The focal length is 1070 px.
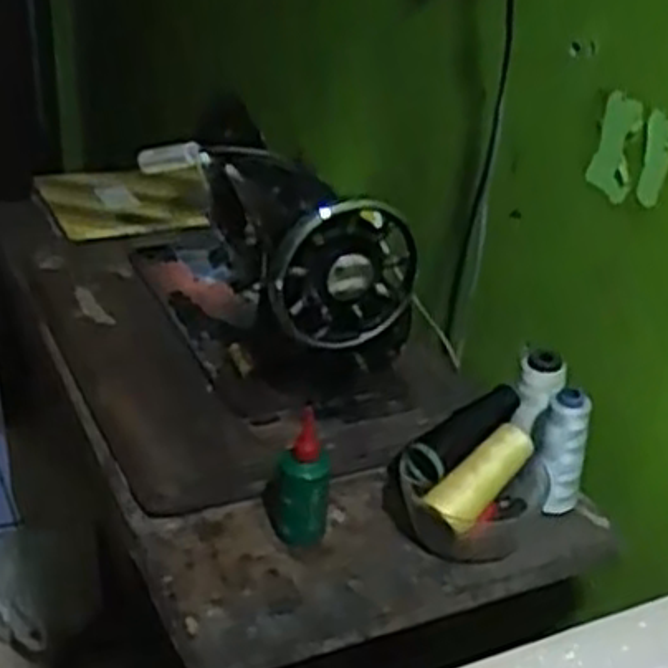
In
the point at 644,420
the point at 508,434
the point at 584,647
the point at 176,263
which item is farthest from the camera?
the point at 176,263

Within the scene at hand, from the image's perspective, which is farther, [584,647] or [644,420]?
[644,420]

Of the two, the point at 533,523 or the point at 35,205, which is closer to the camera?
the point at 533,523

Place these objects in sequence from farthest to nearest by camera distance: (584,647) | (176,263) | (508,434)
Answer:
(176,263) > (508,434) > (584,647)

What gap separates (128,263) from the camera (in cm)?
124.3

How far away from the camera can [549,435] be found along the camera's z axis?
0.89 metres

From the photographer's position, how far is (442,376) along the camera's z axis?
3.608ft

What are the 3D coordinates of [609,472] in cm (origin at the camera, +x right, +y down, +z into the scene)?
(25.7, 12.9, 98.6)

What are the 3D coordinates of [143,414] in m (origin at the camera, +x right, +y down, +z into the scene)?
(-0.174, 0.073, 0.970)

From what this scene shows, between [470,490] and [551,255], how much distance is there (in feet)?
0.98

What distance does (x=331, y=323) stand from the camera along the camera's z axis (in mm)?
933

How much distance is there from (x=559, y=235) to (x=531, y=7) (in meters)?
0.22

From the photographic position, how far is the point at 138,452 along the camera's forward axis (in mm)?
937

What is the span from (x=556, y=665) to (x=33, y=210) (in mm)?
907

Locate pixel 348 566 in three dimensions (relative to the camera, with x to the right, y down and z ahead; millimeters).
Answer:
(12, 192, 871)

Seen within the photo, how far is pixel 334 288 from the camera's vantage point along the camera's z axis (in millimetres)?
933

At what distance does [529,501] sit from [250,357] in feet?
1.05

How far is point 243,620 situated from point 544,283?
1.512 ft

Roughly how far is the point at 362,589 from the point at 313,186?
36.3 cm

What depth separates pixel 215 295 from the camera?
122.3 cm

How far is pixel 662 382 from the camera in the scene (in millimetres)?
948

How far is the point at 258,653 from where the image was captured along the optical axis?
766 mm

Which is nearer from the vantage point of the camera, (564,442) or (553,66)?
(564,442)
